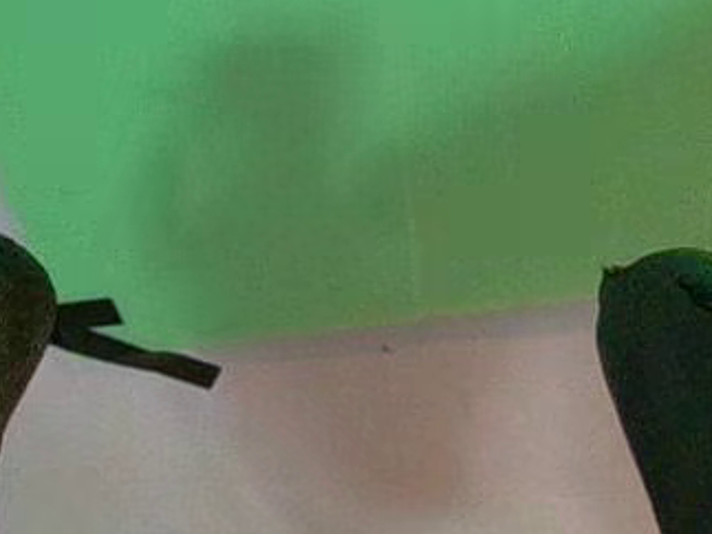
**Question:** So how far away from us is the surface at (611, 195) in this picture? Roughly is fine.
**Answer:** The depth is 15in.

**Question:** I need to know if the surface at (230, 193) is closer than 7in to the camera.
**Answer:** Nope.

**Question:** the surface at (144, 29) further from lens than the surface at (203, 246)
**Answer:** Nope.

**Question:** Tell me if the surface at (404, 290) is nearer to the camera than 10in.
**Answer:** Nope.

